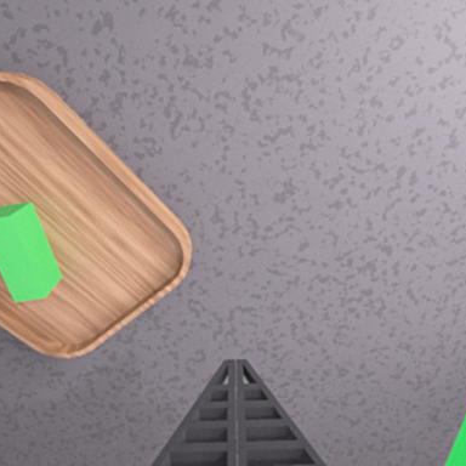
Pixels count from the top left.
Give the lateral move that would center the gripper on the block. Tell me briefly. Around 14.2 cm to the left.
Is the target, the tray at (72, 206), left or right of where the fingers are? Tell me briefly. Going by the photo, left.
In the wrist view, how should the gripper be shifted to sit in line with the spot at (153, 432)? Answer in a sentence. The offset is 8.3 cm to the left and 22.5 cm down.
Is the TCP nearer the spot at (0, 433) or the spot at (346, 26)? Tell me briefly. Should be the spot at (346, 26).
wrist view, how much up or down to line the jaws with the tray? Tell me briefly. 1.9 cm up relative to the gripper axis.
